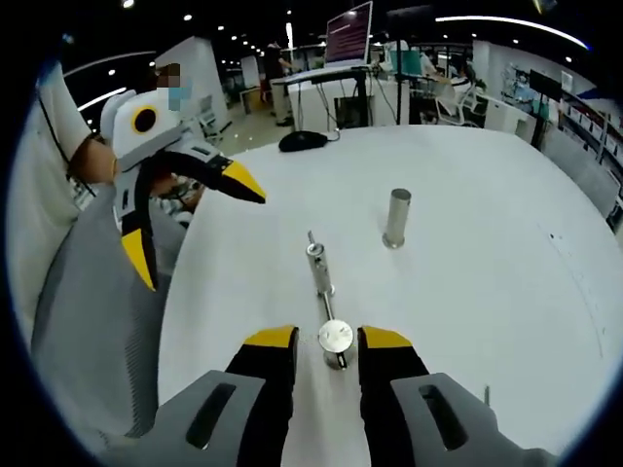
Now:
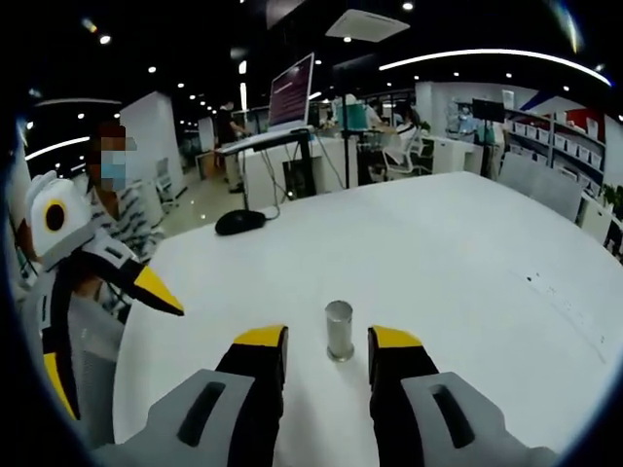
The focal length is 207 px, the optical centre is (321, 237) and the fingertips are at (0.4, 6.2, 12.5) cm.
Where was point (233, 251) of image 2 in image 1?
[295, 165]
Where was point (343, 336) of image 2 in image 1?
[400, 218]
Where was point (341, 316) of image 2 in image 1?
[402, 197]
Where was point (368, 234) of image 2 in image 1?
[420, 162]
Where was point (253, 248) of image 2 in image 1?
[316, 162]
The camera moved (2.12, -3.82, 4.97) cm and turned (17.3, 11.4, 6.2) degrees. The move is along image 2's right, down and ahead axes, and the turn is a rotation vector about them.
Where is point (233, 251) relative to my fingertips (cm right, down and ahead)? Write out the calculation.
Match in image 1: (295, 165)
Lens distortion: too large to triangulate
Depth by eye ≈ 33.1 cm
Right of the camera ≈ -15.1 cm
Down from the camera ≈ 2.4 cm
From the fingertips = (right, down, depth) - fingertips = (-15.1, 2.4, 33.1) - (0.4, 6.2, 12.5) = (-15.5, -3.8, 20.6) cm
Between the fingers? no
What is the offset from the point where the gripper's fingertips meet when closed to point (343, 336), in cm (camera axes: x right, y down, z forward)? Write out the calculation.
Match in image 1: (400, 218)
Lens distortion: too large to triangulate
Depth by eye ≈ 14.0 cm
Right of the camera ≈ 1.6 cm
Down from the camera ≈ 7.3 cm
From the fingertips = (right, down, depth) - fingertips = (1.6, 7.3, 14.0) - (0.4, 6.2, 12.5) = (1.2, 1.1, 1.5) cm
Between the fingers? maybe
